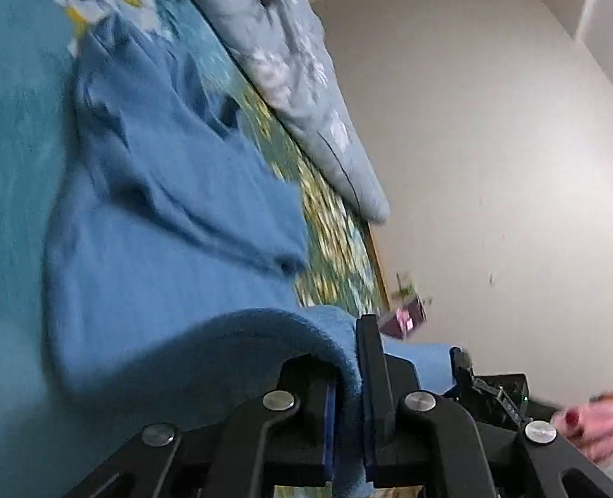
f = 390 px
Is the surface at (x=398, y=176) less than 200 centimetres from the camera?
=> no
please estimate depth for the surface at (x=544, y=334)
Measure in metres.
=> approx. 1.933 metres
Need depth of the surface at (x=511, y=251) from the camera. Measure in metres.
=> approx. 2.110 metres
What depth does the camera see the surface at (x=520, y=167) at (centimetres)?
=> approx. 218.9 centimetres
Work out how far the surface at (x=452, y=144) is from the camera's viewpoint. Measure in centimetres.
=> approx. 237.9 centimetres
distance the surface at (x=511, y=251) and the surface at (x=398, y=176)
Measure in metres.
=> approx. 0.875 metres
